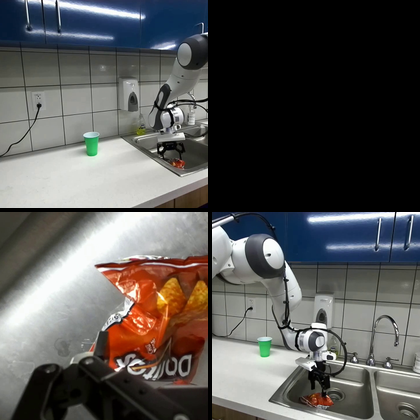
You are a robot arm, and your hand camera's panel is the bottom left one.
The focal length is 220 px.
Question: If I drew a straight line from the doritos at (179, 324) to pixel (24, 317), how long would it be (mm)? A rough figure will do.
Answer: 181

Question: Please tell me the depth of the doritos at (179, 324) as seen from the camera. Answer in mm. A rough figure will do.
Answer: 171

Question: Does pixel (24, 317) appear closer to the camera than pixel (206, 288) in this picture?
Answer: Nope.

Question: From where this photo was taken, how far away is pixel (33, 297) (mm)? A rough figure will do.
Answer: 256

